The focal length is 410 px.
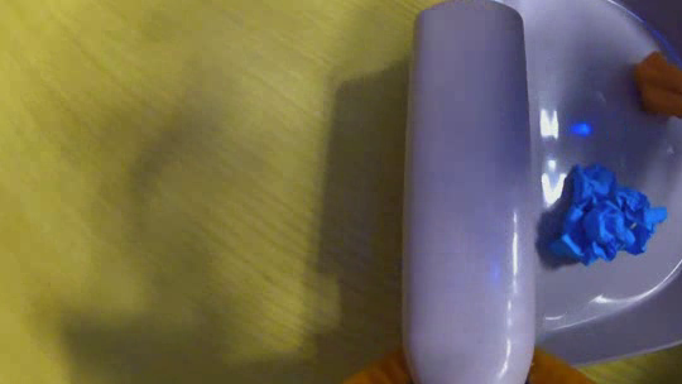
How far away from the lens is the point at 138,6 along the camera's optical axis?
0.212 meters

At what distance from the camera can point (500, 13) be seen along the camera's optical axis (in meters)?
0.114

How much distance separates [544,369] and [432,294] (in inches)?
1.98

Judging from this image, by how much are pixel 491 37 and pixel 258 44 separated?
0.136 m

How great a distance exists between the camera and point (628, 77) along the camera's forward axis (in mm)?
161

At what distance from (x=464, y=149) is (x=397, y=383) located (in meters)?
0.082

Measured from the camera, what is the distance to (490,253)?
0.321 ft

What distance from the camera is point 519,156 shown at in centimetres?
10.5

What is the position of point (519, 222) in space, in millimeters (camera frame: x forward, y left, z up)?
(100, -47, -10)

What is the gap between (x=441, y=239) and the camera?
0.337 feet

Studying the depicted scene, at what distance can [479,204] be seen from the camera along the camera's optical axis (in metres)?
0.101

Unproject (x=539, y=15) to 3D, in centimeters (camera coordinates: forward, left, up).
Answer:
(16.2, -9.2, 9.9)

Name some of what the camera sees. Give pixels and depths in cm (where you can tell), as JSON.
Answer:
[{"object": "desktop", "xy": [162, 149]}, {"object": "broom", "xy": [469, 193], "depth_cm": 10.3}]

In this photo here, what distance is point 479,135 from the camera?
0.106m

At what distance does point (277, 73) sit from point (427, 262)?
0.145m
